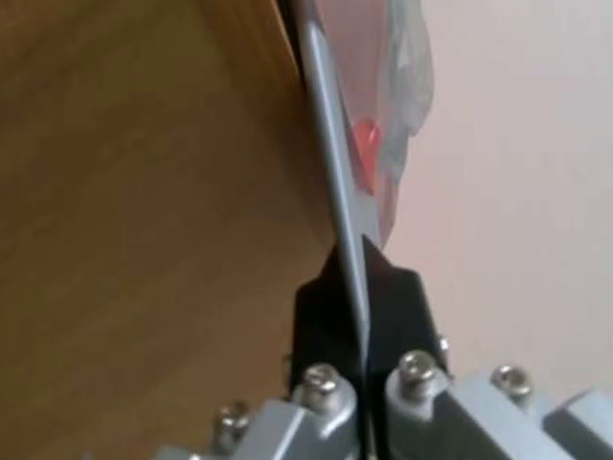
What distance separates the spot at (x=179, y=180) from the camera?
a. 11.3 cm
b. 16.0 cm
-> a
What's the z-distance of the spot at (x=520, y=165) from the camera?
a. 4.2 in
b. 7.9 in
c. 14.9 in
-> c
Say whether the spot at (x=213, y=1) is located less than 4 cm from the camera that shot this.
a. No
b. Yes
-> a
